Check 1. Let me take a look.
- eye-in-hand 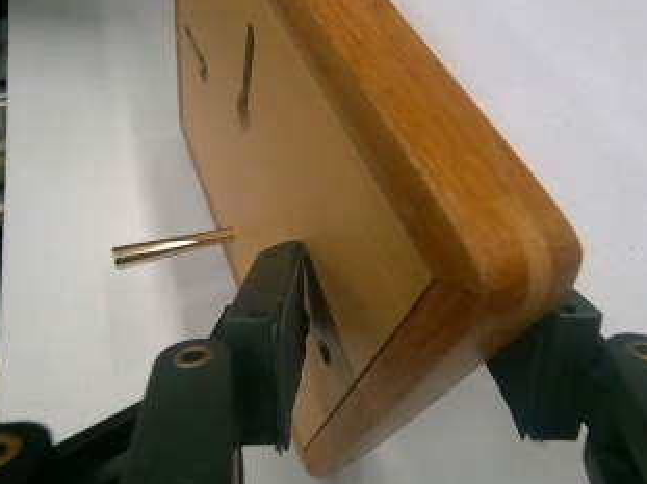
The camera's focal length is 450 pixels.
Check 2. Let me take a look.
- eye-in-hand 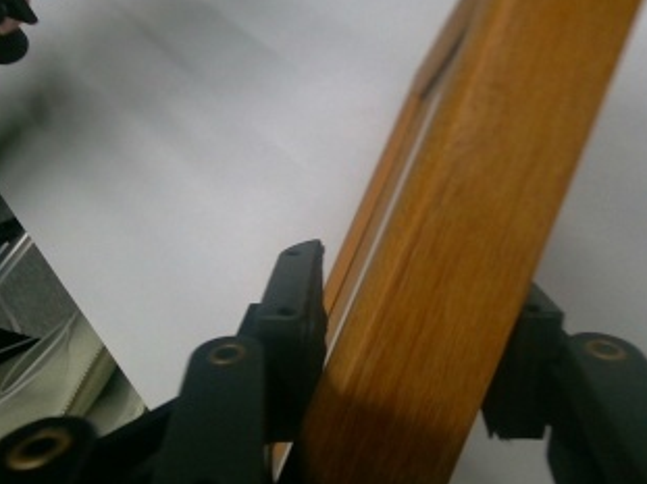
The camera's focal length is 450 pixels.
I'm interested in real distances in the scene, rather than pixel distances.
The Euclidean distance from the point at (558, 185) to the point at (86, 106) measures 28 cm.
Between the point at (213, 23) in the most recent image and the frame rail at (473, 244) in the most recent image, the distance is 23 cm.
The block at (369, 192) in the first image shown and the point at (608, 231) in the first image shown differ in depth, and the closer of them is the block at (369, 192) in the first image shown.
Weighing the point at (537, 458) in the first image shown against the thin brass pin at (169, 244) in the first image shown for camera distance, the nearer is the point at (537, 458) in the first image shown.
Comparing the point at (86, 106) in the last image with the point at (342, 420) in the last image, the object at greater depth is the point at (86, 106) in the last image.
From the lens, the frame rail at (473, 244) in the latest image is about 7 cm away.
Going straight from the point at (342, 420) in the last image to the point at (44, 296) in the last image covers 143 cm.
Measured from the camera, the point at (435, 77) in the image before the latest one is 7 cm away.
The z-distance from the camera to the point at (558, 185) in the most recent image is 6 cm.
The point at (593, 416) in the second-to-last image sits 7 cm from the camera.
